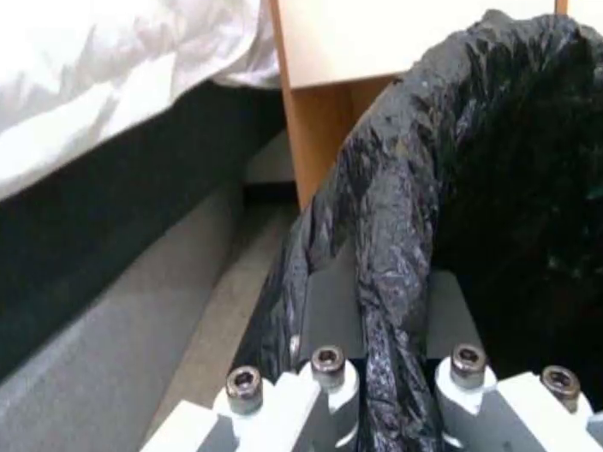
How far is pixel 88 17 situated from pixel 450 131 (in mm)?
346

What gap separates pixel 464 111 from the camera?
15.0cm

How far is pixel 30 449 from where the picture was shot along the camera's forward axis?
393 mm

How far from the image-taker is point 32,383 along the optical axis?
400 millimetres

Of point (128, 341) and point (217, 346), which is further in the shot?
point (217, 346)

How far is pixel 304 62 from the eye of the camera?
0.638 meters

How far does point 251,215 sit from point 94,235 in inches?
24.58

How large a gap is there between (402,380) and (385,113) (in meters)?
0.073

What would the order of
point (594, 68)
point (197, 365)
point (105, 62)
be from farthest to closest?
point (197, 365)
point (105, 62)
point (594, 68)

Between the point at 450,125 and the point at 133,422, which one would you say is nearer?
the point at 450,125

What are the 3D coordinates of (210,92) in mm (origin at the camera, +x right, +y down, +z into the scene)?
(-128, -141, 620)

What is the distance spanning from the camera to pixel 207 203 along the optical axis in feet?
2.712

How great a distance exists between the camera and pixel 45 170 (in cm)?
36.3

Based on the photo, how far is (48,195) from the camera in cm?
39.9

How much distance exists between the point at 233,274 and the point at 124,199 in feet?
1.257

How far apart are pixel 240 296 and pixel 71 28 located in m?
0.487

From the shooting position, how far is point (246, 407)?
0.289 ft

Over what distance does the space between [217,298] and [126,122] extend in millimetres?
406

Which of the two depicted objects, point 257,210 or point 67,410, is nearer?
point 67,410

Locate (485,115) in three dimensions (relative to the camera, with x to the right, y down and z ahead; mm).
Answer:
(70, -32, 156)

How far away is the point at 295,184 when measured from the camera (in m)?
1.093

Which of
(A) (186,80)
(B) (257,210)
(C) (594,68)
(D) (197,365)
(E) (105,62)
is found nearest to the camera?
(C) (594,68)

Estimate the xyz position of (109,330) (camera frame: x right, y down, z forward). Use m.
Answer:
(-0.221, 0.092, 0.500)
